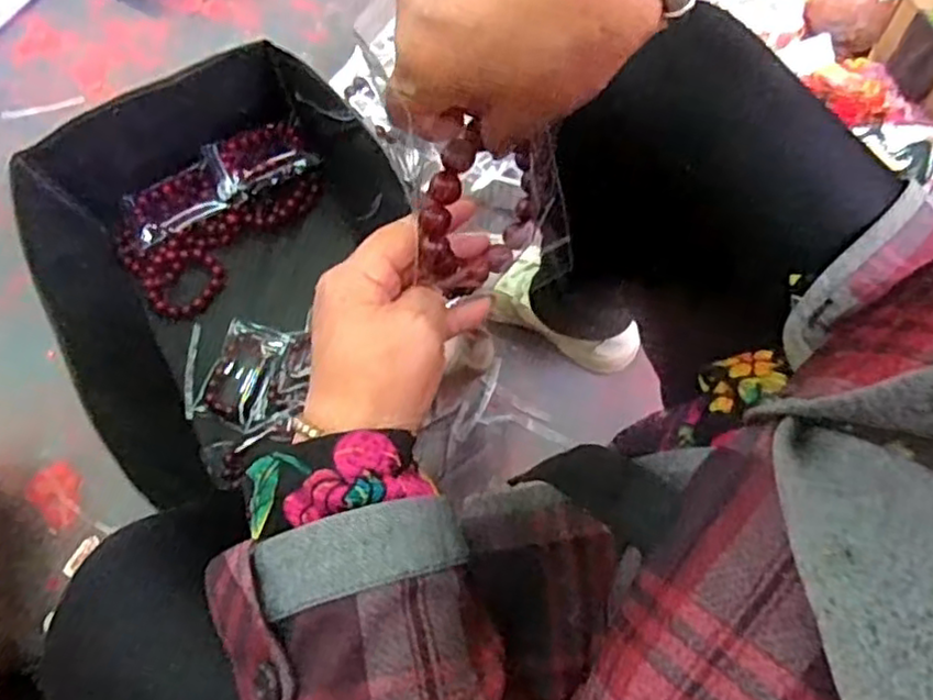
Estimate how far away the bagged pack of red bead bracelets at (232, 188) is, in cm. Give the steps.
Edge pixels: (125, 226), (303, 138)
Physical size ~ 23.1 cm
Size in pixels = sqrt((303 - 125)**2 + (226 - 138)**2) = 199 px
Focal length ~ 730 px
Depth = focal length * physical size / size in pixels = 730 * 23.1 / 199 = 84.7 cm
